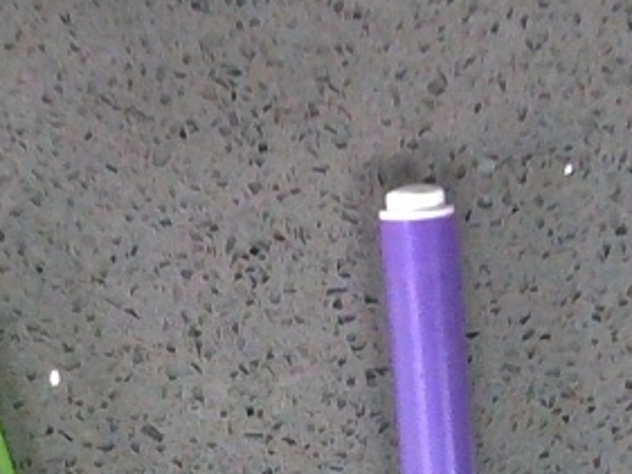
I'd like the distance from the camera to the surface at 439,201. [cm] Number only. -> 18.1
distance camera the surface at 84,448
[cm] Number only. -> 18.6
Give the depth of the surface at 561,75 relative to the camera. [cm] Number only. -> 19.0
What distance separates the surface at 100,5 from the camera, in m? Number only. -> 0.179
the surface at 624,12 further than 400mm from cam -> no
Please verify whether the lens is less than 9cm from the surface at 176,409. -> no
